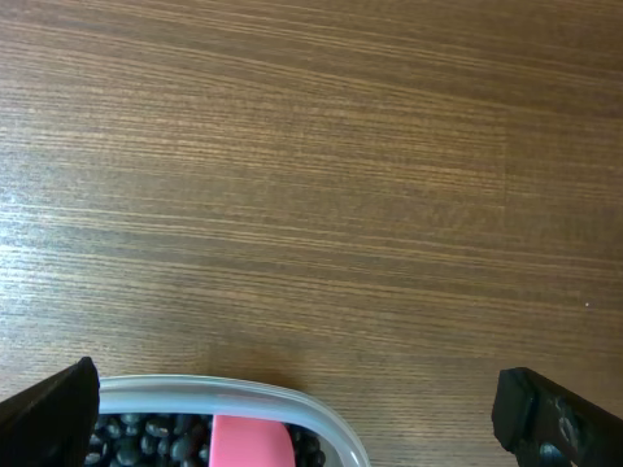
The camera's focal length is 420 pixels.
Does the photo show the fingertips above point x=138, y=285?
No.
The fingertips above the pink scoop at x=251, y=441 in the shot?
Yes.
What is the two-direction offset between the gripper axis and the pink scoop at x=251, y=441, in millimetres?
22 mm to the left, 78 mm down.
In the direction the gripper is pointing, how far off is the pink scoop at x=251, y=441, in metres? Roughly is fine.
Approx. 0.05 m.
